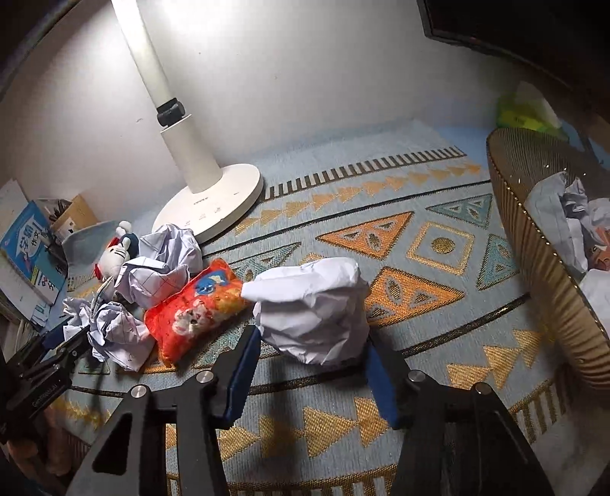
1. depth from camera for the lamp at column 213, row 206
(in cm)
23.6 cm
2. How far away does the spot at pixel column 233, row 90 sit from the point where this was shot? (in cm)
24.1 cm
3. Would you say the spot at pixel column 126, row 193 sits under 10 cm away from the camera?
No
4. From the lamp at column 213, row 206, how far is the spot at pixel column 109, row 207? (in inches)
11.2 in
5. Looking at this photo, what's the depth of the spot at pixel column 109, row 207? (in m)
0.314 m
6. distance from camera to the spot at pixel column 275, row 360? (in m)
0.132 m
